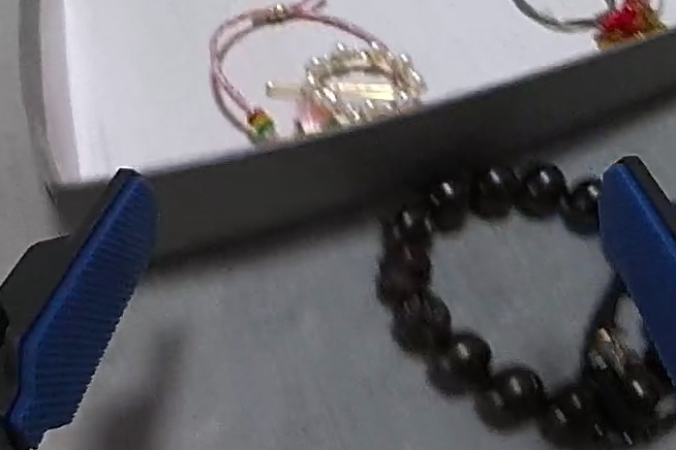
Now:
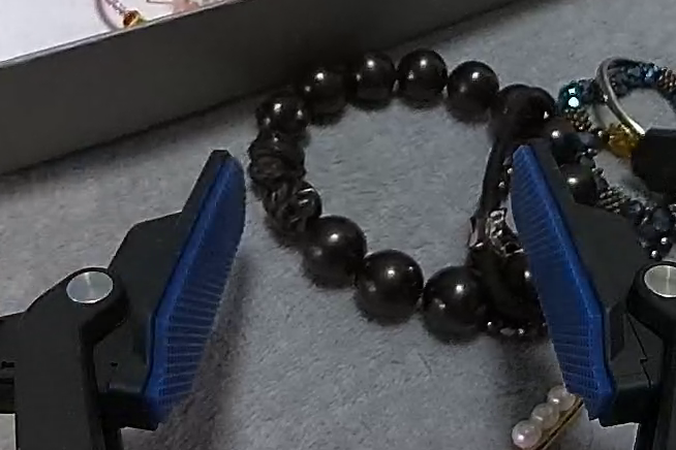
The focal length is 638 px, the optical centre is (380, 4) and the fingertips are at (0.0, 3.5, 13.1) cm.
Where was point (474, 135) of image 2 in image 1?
[589, 248]
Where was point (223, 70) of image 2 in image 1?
[351, 178]
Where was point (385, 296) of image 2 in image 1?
[507, 406]
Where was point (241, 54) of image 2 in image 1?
[369, 162]
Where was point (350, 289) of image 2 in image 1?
[472, 396]
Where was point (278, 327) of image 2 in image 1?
[404, 433]
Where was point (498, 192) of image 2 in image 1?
[611, 303]
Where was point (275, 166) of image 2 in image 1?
[404, 277]
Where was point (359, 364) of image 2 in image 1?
out of view
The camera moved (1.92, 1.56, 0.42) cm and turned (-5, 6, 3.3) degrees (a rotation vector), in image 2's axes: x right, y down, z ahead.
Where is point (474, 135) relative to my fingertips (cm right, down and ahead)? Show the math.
In image 1: (589, 248)
Lens distortion: too large to triangulate
Depth ≈ 17.2 cm
Right of the camera = (x − centre x) × depth ÷ focal length = (474 − 380) × 17.2 ÷ 638 = 2.5 cm
Down from the camera = (y − centre y) × depth ÷ focal length = (135 − 4) × 17.2 ÷ 638 = 3.5 cm
Offset = (right, down, depth) − fingertips = (2.5, 3.5, 17.2) − (0.0, 3.5, 13.1) = (2.5, 0.0, 4.1) cm
Between the fingers? no
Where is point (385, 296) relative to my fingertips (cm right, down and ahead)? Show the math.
In image 1: (507, 406)
Lens distortion: too large to triangulate
Depth ≈ 12.3 cm
Right of the camera ≈ 0.1 cm
Down from the camera ≈ 6.1 cm
Offset = (right, down, depth) − fingertips = (0.1, 6.1, 12.3) − (0.0, 3.5, 13.1) = (0.1, 2.6, -0.8) cm
Between the fingers? no
